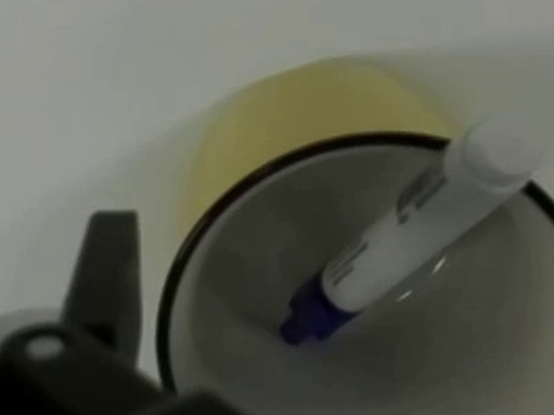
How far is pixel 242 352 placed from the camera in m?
0.287

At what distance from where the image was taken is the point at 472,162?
0.607ft

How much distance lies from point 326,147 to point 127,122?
0.097 meters

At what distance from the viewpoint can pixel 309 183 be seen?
284mm

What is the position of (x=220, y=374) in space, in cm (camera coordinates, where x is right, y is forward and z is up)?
(-1.5, 27.3, -4.4)

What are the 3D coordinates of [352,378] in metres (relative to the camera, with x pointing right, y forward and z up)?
(0.021, 0.289, -0.048)

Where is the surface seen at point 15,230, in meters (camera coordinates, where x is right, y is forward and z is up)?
(-0.078, 0.297, -0.007)

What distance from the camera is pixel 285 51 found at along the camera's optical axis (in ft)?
0.927

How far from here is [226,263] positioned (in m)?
0.287

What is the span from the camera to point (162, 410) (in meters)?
0.099

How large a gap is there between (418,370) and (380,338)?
0.057ft

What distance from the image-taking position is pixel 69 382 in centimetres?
11.0

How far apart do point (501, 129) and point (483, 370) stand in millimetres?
97

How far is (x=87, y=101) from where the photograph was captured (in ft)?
0.929

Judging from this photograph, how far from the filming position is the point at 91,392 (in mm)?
108

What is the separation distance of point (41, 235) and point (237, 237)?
6.0 centimetres

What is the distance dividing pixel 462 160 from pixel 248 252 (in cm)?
11.3
